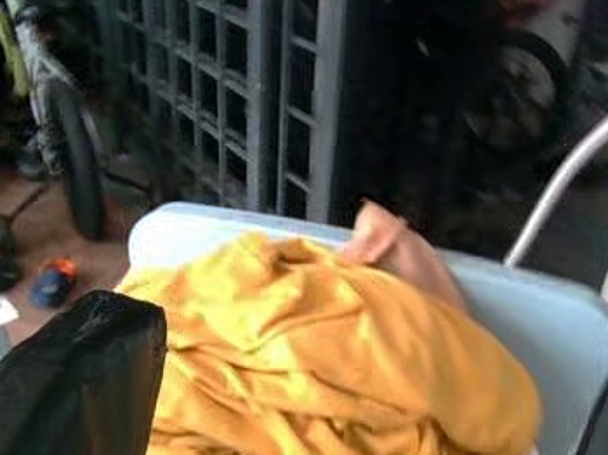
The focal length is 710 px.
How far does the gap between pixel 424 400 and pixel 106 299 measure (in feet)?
0.953

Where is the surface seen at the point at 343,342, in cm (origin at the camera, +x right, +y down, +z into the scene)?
(2.0, 6.0, 36.0)

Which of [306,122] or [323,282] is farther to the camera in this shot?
[306,122]

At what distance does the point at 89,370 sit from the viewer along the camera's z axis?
74mm

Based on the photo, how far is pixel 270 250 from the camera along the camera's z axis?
41.5cm

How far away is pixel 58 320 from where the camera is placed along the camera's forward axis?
87 millimetres

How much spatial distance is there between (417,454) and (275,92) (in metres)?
1.040

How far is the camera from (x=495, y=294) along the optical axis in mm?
472

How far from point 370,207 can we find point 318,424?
180mm

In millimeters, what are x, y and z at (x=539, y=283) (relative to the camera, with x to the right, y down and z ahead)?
(160, 39, 467)

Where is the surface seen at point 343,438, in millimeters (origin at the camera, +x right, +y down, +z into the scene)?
(20, 106, 346)

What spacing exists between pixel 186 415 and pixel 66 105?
4.157ft

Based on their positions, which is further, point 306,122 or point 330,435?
point 306,122

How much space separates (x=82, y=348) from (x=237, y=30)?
4.406 feet

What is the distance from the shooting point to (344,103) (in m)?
1.186

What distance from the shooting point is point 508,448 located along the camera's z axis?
1.215 feet

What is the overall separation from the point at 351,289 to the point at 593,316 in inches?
7.33

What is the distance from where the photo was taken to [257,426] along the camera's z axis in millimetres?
342

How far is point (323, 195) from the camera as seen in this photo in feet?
4.140

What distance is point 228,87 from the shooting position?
1.433 meters
